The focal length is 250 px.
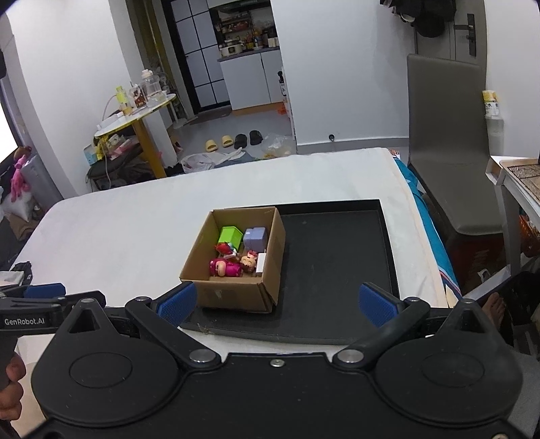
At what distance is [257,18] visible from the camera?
7.125ft

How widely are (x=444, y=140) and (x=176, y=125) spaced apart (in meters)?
2.986

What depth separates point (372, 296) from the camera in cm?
10.9

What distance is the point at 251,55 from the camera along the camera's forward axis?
217.2 centimetres

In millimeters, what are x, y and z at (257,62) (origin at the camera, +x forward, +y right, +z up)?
(2225, -212, 1702)

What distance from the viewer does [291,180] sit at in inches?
28.90

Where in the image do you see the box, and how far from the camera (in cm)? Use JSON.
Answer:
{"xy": [236, 290], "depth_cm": 37.6}

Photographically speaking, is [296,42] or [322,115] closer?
[296,42]

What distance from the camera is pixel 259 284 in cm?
36.2

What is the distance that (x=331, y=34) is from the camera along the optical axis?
1.160 metres

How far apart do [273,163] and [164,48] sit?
9.753 feet

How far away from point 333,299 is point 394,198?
31.9 cm

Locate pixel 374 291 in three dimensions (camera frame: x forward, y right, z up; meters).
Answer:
(0.110, 0.046, -0.031)

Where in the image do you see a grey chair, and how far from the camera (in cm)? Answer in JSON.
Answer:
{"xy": [446, 142], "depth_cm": 73.2}

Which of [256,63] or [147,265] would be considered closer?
[147,265]

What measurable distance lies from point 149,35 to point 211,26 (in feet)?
2.681

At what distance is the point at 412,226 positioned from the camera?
0.506 metres

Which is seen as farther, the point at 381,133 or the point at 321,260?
the point at 381,133

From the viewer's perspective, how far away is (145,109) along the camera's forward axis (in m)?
1.122
